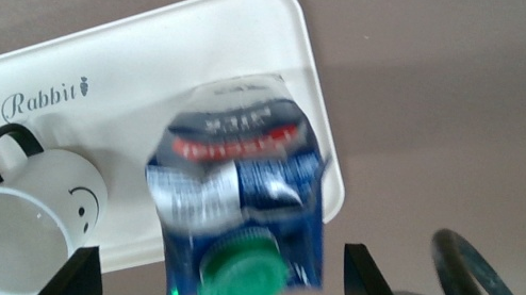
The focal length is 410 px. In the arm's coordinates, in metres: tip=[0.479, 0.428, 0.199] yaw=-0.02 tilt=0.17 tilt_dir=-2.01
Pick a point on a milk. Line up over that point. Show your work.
Milk: at (236, 175)
Going straight down, the gripper lands at: (225, 238)
Gap right in the image: about 0.004 m
Gap up in the image: about 0.020 m
Image right, in the arm's axes = (cos(yaw), sin(yaw)) = (cos(-0.02), sin(-0.02)) = (1.000, -0.020)
Image up, in the arm's axes = (-sin(yaw), cos(yaw)) = (0.020, 1.000)
Move = gap right * image right + gap up * image up = 0.004 * (1.000, -0.020) + 0.020 * (0.020, 1.000) = (0.004, 0.020) m
Goal = tip + move = (0.479, 0.428) + (0.004, 0.020) = (0.483, 0.448) m
Distance to move = sqrt(0.004^2 + 0.020^2) = 0.02040 m
Lined up before moving (within 0.02 m)? 0.02040 >= 0.02, so no
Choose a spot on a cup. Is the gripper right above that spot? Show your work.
Cup: at (18, 223)
Going straight down, the gripper lands at: (225, 238)
Gap right in the image: about -0.202 m
Gap up in the image: about -0.096 m (as if seen from straight overhead; perspective puts the point's pixel above the landing spot)
Image right, in the arm's axes = (cos(yaw), sin(yaw)) = (cos(-0.02), sin(-0.02)) = (1.000, -0.020)
Image up, in the arm's axes = (-sin(yaw), cos(yaw)) = (0.020, 1.000)
Move = gap right * image right + gap up * image up = -0.202 * (1.000, -0.020) + (-0.096) * (0.020, 1.000) = (-0.204, -0.092) m
Goal = tip + move = (0.479, 0.428) + (-0.204, -0.092) = (0.275, 0.336) m
Distance to move = sqrt((-0.204)^2 + (-0.092)^2) = 0.224 m
Lined up (within 0.02 m)? 0.224 >= 0.02, so no
